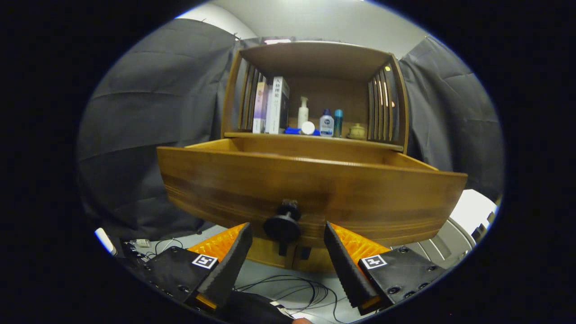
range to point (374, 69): 410 mm
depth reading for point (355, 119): 649 mm
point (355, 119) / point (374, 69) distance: 320 mm
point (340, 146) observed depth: 384 mm
